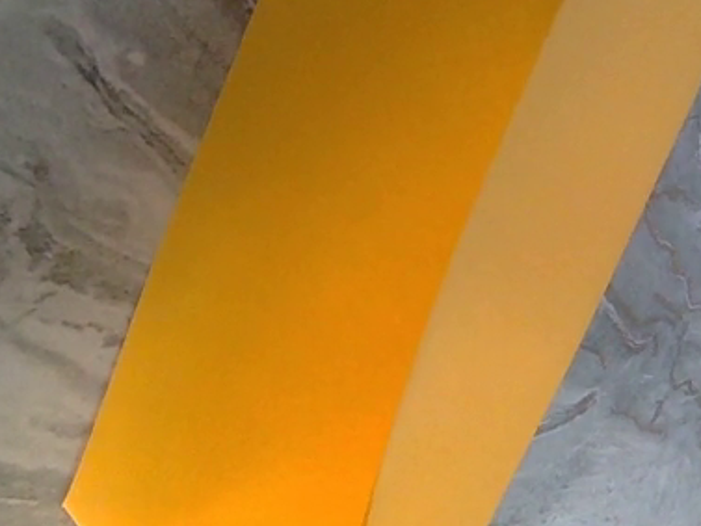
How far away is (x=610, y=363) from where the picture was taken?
0.17 m

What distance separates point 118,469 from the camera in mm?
89

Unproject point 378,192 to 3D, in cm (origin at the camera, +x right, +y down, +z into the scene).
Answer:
(0.3, -0.8, 8.9)

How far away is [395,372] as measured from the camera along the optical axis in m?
0.10

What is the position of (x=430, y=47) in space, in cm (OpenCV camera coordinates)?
(0.9, -2.5, 8.7)

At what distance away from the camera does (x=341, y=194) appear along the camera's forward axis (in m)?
0.09

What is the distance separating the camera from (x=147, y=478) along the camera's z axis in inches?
3.52

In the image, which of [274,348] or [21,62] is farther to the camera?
[274,348]

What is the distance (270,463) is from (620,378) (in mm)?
118

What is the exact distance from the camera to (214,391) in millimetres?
89

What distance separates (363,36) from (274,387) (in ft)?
0.14

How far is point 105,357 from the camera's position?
0.09 metres

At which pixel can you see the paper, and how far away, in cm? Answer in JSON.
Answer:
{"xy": [350, 196], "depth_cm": 8.8}

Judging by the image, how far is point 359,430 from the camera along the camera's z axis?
0.10 metres

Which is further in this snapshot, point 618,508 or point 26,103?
point 618,508

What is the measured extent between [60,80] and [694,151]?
0.441 ft

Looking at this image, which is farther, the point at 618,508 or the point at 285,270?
the point at 618,508

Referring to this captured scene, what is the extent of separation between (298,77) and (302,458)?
0.05m
